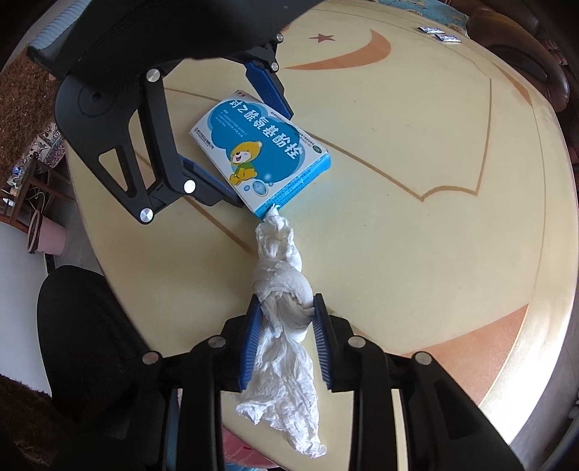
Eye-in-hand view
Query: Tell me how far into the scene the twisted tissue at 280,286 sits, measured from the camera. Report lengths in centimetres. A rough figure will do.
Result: 11cm.
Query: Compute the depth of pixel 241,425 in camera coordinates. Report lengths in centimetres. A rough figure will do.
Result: 12cm.
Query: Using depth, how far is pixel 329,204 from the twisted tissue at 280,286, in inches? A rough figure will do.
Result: 3in.
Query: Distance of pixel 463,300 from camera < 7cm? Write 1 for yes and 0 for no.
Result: 0
